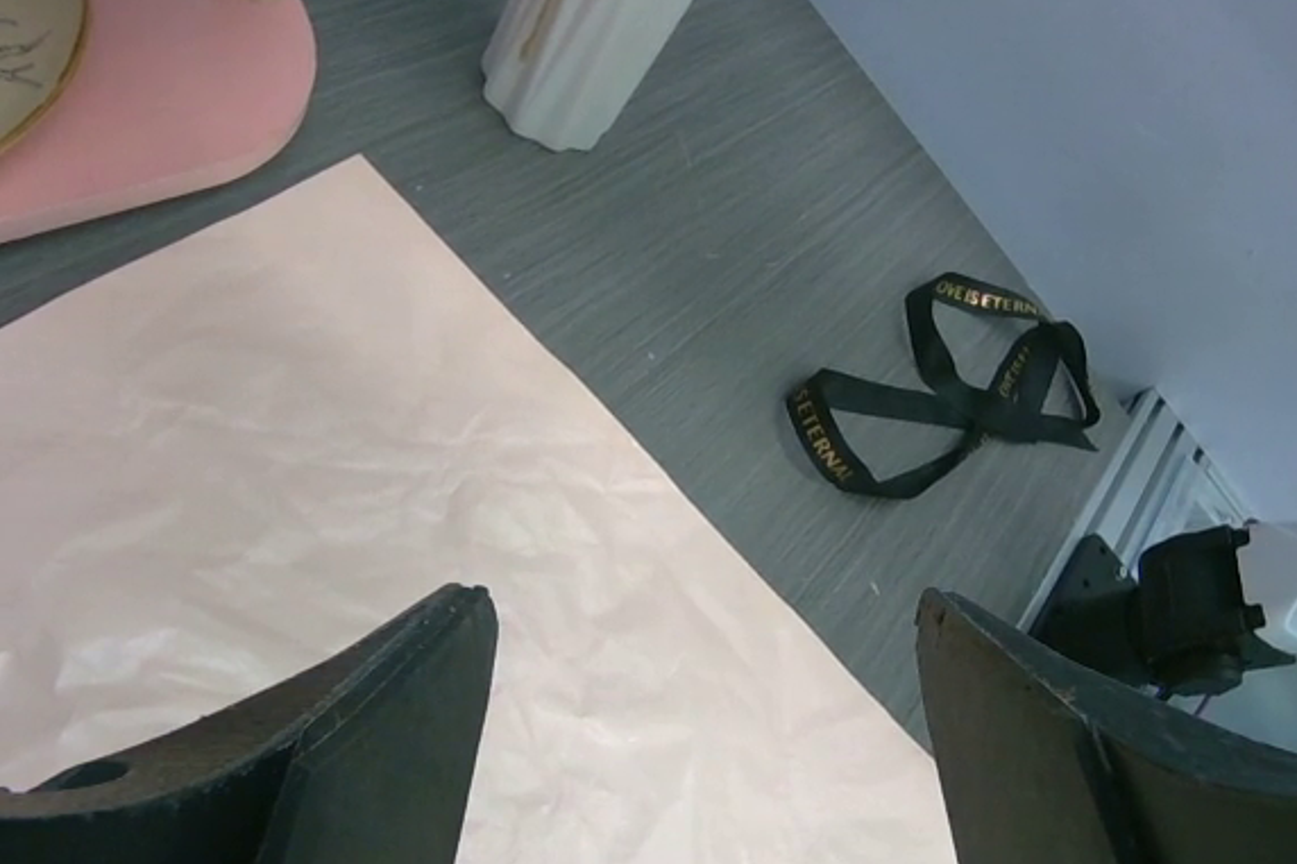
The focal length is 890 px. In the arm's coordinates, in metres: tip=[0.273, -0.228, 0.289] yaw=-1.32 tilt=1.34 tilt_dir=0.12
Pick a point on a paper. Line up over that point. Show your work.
Paper: at (284, 429)
Where the gripper would land: (378, 778)
Offset right in the picture ≈ -0.062 m
Offset up in the picture ≈ 0.143 m
Picture right, in the arm's axes = (cos(yaw), sin(yaw)) = (cos(-1.32), sin(-1.32)) = (0.248, -0.969)
Picture up, in the arm's axes = (-sin(yaw), cos(yaw)) = (0.969, 0.248)
Move = offset right × picture right + offset up × picture up = -0.062 × (0.248, -0.969) + 0.143 × (0.969, 0.248) = (0.123, 0.096) m
Target = tip + move = (0.273, -0.228) + (0.123, 0.096) = (0.396, -0.132) m
Length of the move = √(0.123² + 0.096²) = 0.156 m
Already lined up (within 0.02 m)? 0.156 ≥ 0.02, so no
